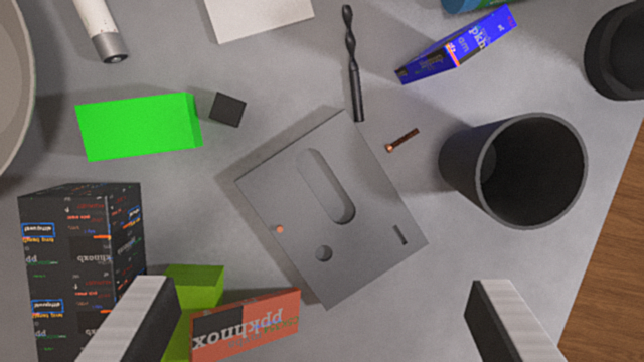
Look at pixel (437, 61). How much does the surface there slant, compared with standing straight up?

0 deg.

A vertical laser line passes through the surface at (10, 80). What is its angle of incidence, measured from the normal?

0 deg.

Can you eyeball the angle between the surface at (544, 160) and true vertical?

8 deg.

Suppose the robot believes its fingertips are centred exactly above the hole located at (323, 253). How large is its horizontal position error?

7 cm.

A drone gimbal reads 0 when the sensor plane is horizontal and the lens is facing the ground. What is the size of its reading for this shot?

11 deg.

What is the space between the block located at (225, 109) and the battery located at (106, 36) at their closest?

8 cm.

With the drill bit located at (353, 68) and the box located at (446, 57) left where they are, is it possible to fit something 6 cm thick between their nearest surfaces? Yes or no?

No.

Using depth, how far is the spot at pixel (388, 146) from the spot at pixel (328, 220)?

9 cm.

